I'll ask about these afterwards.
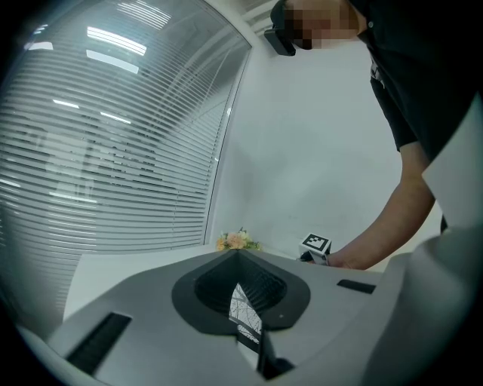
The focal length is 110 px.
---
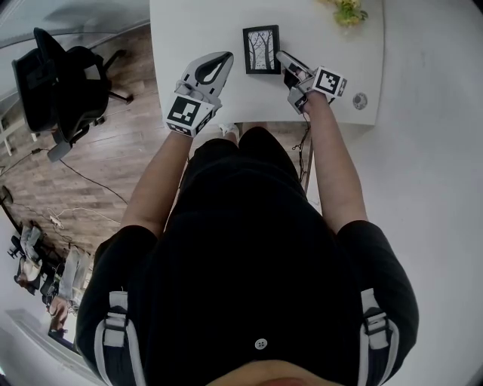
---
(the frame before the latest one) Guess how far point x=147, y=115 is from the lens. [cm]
Maybe 29.6 cm.

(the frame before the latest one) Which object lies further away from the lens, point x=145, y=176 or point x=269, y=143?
That would be point x=269, y=143.

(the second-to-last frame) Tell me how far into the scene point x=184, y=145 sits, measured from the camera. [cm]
Roughly 43.1 cm.

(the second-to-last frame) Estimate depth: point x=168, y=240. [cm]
The camera is 40.4 cm from point x=168, y=240.

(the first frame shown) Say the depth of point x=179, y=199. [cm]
44.1 cm.

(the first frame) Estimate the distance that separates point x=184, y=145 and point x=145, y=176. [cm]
Just about 19.9 cm.

